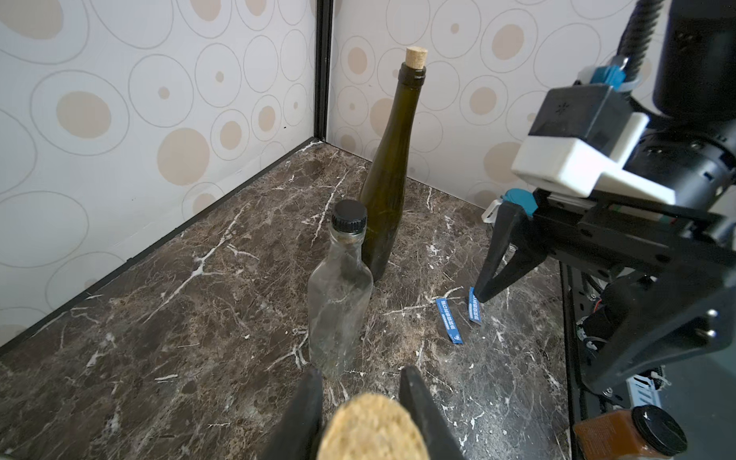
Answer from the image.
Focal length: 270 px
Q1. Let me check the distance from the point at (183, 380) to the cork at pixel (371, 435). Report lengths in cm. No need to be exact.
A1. 40 cm

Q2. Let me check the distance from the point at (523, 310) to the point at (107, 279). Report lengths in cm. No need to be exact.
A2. 73 cm

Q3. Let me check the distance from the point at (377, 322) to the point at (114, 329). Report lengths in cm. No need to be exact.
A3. 38 cm

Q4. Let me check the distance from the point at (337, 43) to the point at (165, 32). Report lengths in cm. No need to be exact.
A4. 42 cm

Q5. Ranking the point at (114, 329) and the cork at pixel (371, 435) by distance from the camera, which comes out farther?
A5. the point at (114, 329)

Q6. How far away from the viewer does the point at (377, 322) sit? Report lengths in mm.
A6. 444 mm

